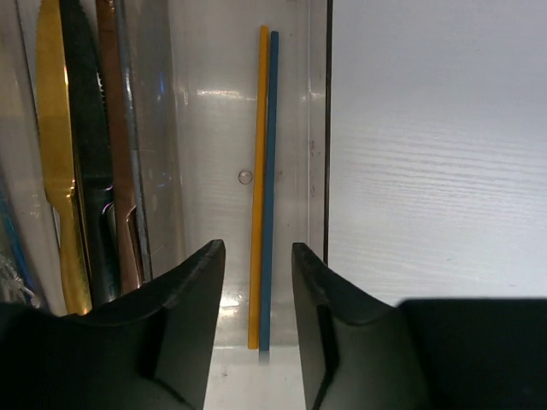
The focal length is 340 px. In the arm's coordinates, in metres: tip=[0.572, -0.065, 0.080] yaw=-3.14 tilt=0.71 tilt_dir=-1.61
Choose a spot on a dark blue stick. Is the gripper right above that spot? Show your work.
Dark blue stick: pixel (274, 40)
Going straight down, the gripper lands at: (258, 225)
Error right in the image ≈ 0.009 m
Error up in the image ≈ 0.101 m
Image right, in the arm's axes = (cos(yaw), sin(yaw)) = (cos(-3.14), sin(-3.14)) = (-1.000, -0.002)
Image up, in the arm's axes = (-sin(yaw), cos(yaw)) = (0.002, -1.000)
Move = error right × image right + error up × image up = 0.009 × (-1.000, -0.002) + 0.101 × (0.002, -1.000) = (-0.009, -0.101) m
Target = tip + move = (0.572, -0.065) + (-0.009, -0.101) = (0.563, -0.166) m
Distance to move = √((-0.009)² + (-0.101)²) = 0.101 m
Lined up (within 0.02 m)? 0.101 ≥ 0.02, so no
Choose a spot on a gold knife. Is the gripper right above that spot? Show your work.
Gold knife: pixel (52, 80)
Going straight down, the gripper lands at: (258, 225)
Error right in the image ≈ -0.111 m
Error up in the image ≈ 0.080 m
Image right, in the arm's axes = (cos(yaw), sin(yaw)) = (cos(-3.14), sin(-3.14)) = (-1.000, -0.002)
Image up, in the arm's axes = (-sin(yaw), cos(yaw)) = (0.002, -1.000)
Move = error right × image right + error up × image up = -0.111 × (-1.000, -0.002) + 0.080 × (0.002, -1.000) = (0.111, -0.080) m
Target = tip + move = (0.572, -0.065) + (0.111, -0.080) = (0.683, -0.145) m
Distance to move = √(0.111² + (-0.080)²) = 0.137 m
Lined up (within 0.02 m)? 0.137 ≥ 0.02, so no
